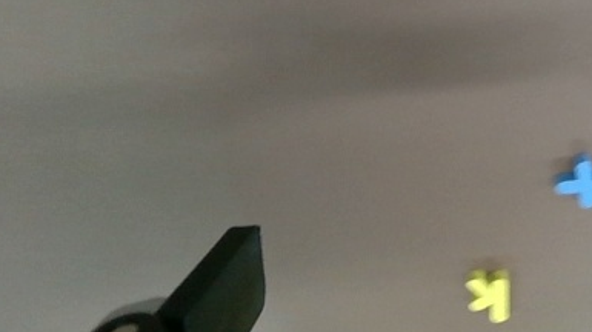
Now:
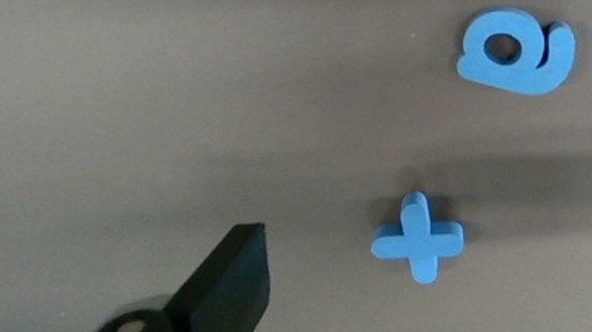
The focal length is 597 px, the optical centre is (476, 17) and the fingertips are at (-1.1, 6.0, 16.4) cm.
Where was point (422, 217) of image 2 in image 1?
[589, 169]
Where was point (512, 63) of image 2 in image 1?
out of view
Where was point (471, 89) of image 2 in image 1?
out of view
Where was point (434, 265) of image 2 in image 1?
out of view
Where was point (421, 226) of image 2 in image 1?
[588, 174]
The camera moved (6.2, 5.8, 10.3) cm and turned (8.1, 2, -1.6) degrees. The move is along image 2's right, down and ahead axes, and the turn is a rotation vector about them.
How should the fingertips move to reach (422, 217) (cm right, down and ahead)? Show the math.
In image 1: (589, 169)
Lens distortion: small
Without the rotation = (589, 169) rotated by (-8.1, -2, 1.6) degrees = (567, 265)
Disparity in x = 567 − 422 = 145 px
Pixels from centre = 567 − 476 = 91 px
Depth = (focal length × move right − pixels from centre × move ahead) / disparity = (597 × 6.2 − 91 × 10.3) / 145 = (3701.4 − 937.3) / 145 = 2764.1 / 145 = 19.1 cm
Right of the camera = (x − centre x) × depth / focal length = (422 − 476) × 19.1 / 597 = -1.7 cm
Down from the camera = (y − centre y) × depth / focal length = (217 − 17) × 19.1 / 597 = 6.4 cm
From the fingertips = (right, down, depth) − fingertips = (-1.7, 6.4, 19.1) − (-1.1, 6.0, 16.4) = (-0.6, 0.4, 2.7) cm
Between the fingers? no
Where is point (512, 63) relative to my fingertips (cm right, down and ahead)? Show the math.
In image 1: out of view, so can't triangulate
Depth by eye ≈ 17.6 cm
Right of the camera = (x − centre x) × depth / focal length = (512 − 476) × 17.6 / 597 = 1.1 cm
Down from the camera = (y − centre y) × depth / focal length = (63 − 17) × 17.6 / 597 = 1.4 cm
From the fingertips = (right, down, depth) − fingertips = (1.1, 1.4, 17.6) − (-1.1, 6.0, 16.4) = (2.2, -4.6, 1.2) cm
Between the fingers? no
